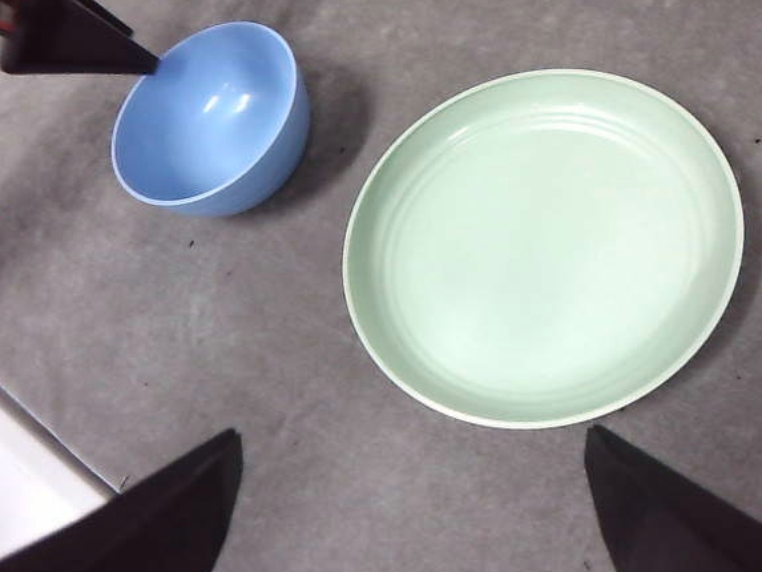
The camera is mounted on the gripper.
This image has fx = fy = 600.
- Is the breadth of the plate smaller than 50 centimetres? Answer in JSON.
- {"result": true}
